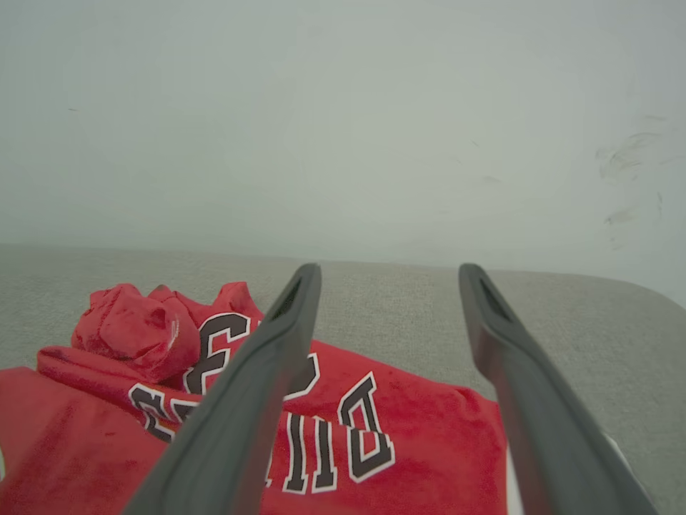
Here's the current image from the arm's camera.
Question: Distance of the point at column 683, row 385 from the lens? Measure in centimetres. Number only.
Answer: 23.4

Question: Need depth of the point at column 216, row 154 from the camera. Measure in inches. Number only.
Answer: 22.4

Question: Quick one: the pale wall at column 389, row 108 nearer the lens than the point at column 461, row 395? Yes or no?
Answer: no

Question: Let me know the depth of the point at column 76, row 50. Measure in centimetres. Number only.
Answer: 53.9

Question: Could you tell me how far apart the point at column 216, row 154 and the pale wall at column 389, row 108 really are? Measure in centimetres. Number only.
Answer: 27.8

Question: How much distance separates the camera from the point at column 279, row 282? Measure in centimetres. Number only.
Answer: 38.5

